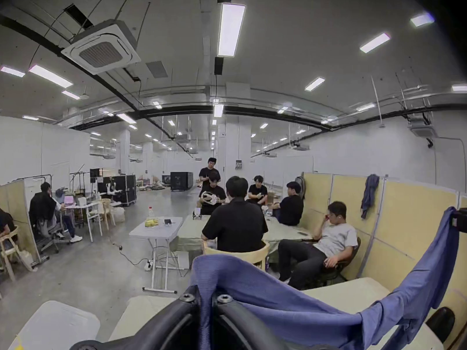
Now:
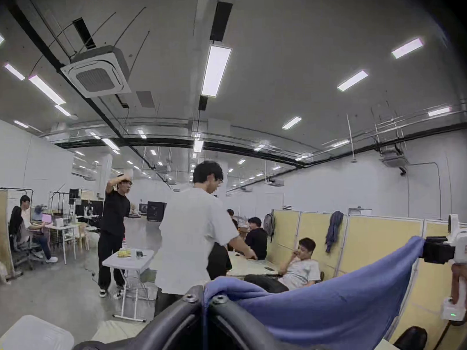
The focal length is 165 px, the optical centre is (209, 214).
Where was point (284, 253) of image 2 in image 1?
[317, 217]
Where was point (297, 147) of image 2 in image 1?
[321, 109]
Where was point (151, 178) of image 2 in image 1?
[171, 149]
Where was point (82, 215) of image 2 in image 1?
[105, 191]
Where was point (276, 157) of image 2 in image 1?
[301, 119]
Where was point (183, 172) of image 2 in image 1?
[204, 140]
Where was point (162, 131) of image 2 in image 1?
[178, 99]
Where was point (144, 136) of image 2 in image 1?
[160, 107]
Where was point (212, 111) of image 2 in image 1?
[230, 74]
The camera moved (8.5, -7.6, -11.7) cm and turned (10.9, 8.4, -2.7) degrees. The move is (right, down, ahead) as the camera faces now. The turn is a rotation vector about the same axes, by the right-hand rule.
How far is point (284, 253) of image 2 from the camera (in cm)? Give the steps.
In image 1: (317, 217)
Lens distortion: too large to triangulate
Depth ≈ 272.1 cm
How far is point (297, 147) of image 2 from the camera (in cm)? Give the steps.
In image 1: (321, 109)
Lens distortion: too large to triangulate
Depth ≈ 745.2 cm
